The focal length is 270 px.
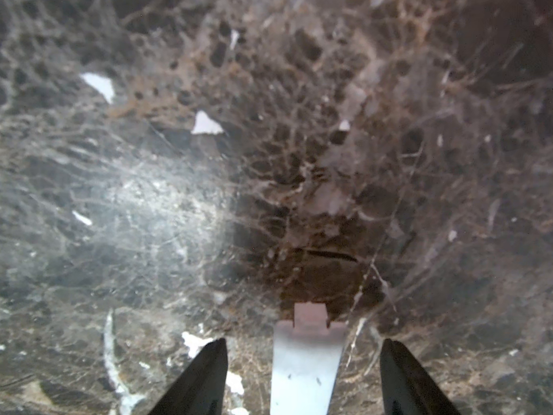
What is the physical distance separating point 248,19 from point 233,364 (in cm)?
11.5

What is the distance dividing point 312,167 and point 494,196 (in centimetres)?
5.8

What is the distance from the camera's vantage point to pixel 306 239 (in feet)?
0.291

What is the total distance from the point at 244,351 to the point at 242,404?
0.104ft

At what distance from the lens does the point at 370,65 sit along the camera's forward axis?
2.65 inches

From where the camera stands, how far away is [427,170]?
0.251ft

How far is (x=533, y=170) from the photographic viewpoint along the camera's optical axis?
0.240 ft

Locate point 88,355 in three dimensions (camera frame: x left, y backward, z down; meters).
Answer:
(0.075, -0.118, 0.056)

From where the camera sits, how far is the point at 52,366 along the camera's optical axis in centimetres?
12.2

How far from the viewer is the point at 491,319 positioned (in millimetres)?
96

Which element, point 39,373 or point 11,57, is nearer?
point 11,57

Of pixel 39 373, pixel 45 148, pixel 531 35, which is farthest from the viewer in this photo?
pixel 39 373

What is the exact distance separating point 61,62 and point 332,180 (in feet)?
0.253

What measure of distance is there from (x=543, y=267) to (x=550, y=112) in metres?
0.051

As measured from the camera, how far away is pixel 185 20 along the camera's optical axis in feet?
0.222

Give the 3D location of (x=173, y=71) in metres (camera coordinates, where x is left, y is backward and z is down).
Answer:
(0.026, -0.073, -0.033)

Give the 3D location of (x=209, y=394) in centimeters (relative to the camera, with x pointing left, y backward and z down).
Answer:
(1.8, -8.0, 5.0)

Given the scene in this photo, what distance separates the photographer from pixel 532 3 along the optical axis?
58 mm

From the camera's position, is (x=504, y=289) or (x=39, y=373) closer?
(x=504, y=289)

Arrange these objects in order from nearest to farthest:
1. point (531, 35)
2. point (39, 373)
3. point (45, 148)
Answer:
point (531, 35)
point (45, 148)
point (39, 373)

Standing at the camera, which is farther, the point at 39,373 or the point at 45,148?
the point at 39,373

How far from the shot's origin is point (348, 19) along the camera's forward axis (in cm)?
6.4

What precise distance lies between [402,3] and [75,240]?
0.382 feet
